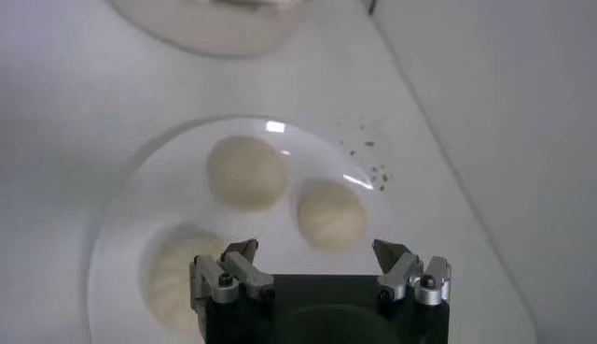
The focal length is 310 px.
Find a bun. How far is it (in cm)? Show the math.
Location: (331, 214)
Endpoints: (306, 190), (354, 244)
Size in pixels = sqrt((354 - 306)^2 + (244 - 190)^2) = 72 px
Physical size: about 8.7 cm
Distance = focal length * physical size / size in pixels = 310 * 8.7 / 72 = 37.5 cm
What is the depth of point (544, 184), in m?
0.40
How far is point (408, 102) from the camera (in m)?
0.54
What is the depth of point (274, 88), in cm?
42.8
